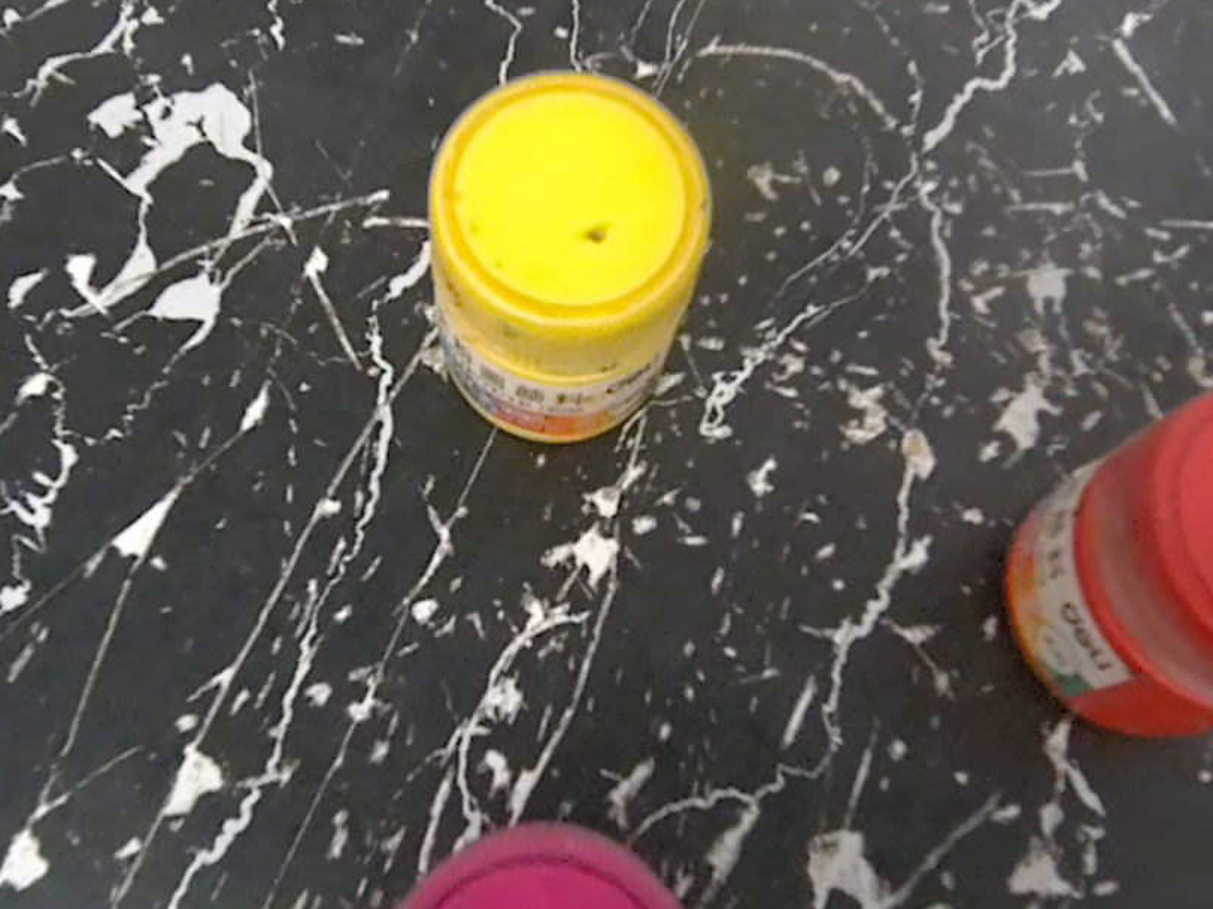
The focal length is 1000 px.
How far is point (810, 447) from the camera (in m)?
0.14
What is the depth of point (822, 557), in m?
0.14
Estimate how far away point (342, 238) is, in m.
0.15
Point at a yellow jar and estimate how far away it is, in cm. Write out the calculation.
Location: (567, 169)
Opposite edges: (431, 256), (703, 256)
Span in pixels = 703 - 431 = 272 px
True span ≈ 3.1 cm
Distance from the camera = focal length · true span / span in pixels = 1000 · 3.1 / 272 = 11.4 cm
